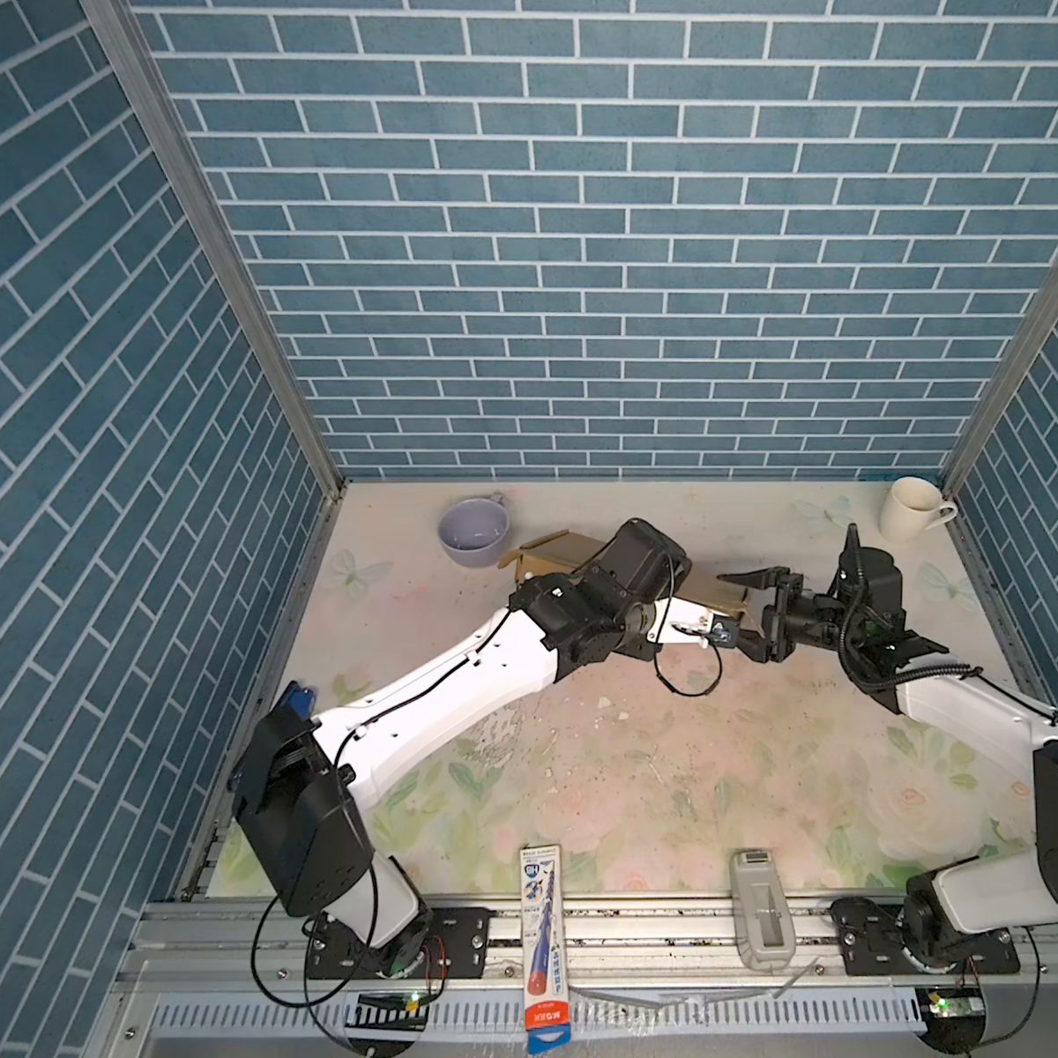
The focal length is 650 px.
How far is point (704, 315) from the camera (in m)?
1.014
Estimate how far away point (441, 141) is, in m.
0.828
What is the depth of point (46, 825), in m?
0.638
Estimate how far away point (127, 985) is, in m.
0.728
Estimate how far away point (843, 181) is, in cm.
86.3
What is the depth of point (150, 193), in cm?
80.4
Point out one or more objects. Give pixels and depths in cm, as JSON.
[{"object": "grey white remote device", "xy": [764, 934], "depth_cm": 71.9}, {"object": "white ceramic mug", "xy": [912, 506], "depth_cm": 109.2}, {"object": "aluminium front rail frame", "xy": [655, 977], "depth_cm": 73.6}]
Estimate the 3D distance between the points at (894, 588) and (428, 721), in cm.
48.8
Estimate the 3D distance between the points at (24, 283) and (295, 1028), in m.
0.808
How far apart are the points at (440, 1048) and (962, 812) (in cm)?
69.1
